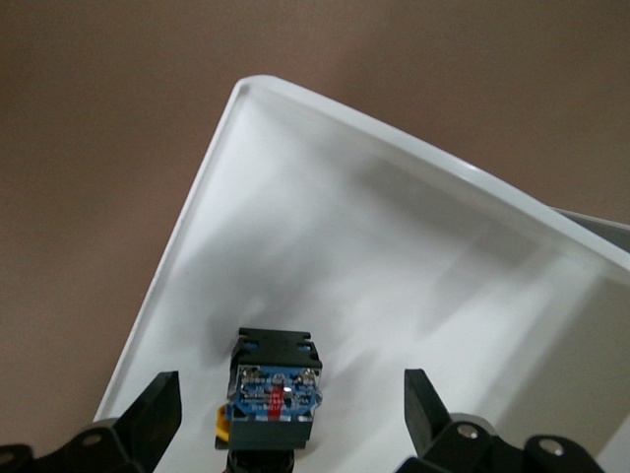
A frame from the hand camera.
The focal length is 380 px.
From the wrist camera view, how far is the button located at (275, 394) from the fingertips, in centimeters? 2.2 cm
